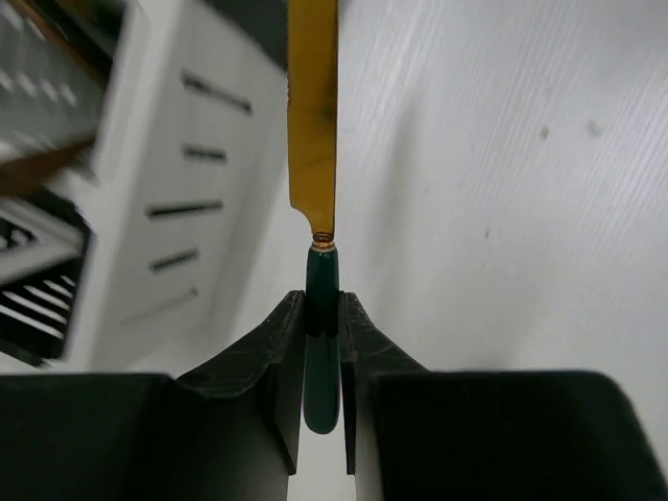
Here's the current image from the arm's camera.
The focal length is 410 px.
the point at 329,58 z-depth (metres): 0.11
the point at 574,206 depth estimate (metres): 0.26
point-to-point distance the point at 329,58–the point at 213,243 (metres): 0.17
